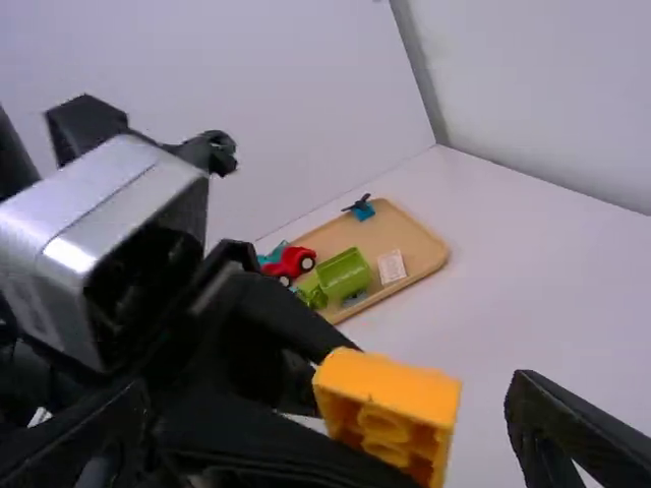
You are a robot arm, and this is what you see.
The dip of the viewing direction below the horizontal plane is 26 degrees.
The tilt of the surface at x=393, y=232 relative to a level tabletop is 1 degree.
